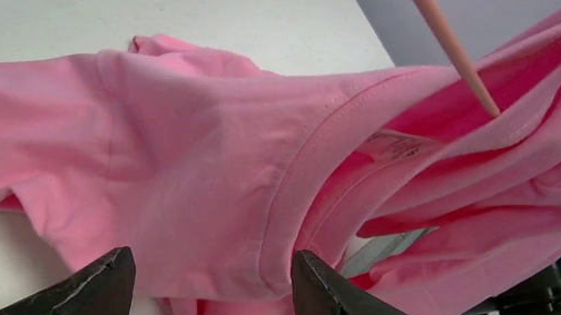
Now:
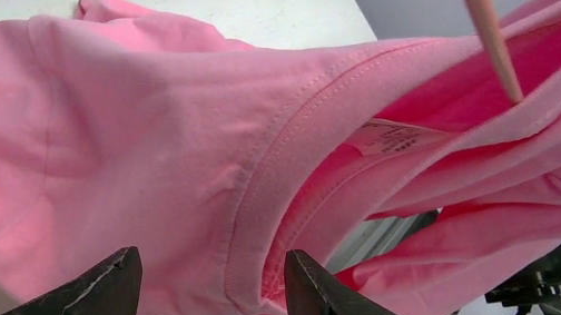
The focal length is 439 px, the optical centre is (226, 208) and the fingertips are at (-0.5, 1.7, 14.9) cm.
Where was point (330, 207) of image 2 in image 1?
[347, 201]
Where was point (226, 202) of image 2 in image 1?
[263, 196]
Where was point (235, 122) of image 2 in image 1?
[271, 132]
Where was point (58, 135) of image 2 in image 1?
[119, 146]
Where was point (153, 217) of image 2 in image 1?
[199, 213]
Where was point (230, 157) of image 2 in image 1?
[268, 159]
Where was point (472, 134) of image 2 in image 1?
[460, 142]
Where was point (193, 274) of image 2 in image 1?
[232, 259]
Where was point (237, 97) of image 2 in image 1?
[273, 111]
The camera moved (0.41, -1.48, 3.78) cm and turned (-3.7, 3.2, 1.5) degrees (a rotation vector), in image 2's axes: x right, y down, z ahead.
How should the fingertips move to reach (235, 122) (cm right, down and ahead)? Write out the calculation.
In image 1: (271, 132)
Lens distortion: small, but there's too little parallax to triangulate reliably
Depth by eye ≈ 15.3 cm
Right of the camera = (x - centre x) · depth / focal length = (235 - 226) · 15.3 / 439 = 0.3 cm
Down from the camera = (y - centre y) · depth / focal length = (122 - 208) · 15.3 / 439 = -3.0 cm
From the fingertips = (right, down, depth) - fingertips = (0.3, -3.0, 15.3) - (-0.5, 1.7, 14.9) = (0.8, -4.7, 0.4) cm
Between the fingers? no
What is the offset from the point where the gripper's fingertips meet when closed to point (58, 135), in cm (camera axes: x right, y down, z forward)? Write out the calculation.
In image 1: (119, 146)
Lens distortion: small
With the camera's turn undone = (119, 146) rotated by (3.7, -3.2, -1.5) degrees = (89, 119)
Disparity in x = 89 - 58 = 31 px
Pixels from centre = 89 - 226 = -137 px
Depth = (focal length · move right - pixels from centre · move ahead) / disparity = (439 · 0.41 - (-137) · 3.78) / 31 = (179.99 - (-517.86)) / 31 = 697.85 / 31 = 22.5 cm
Right of the camera = (x - centre x) · depth / focal length = (58 - 226) · 22.5 / 439 = -8.6 cm
Down from the camera = (y - centre y) · depth / focal length = (135 - 208) · 22.5 / 439 = -3.7 cm
From the fingertips = (right, down, depth) - fingertips = (-8.6, -3.7, 22.5) - (-0.5, 1.7, 14.9) = (-8.1, -5.4, 7.6) cm
Between the fingers? no
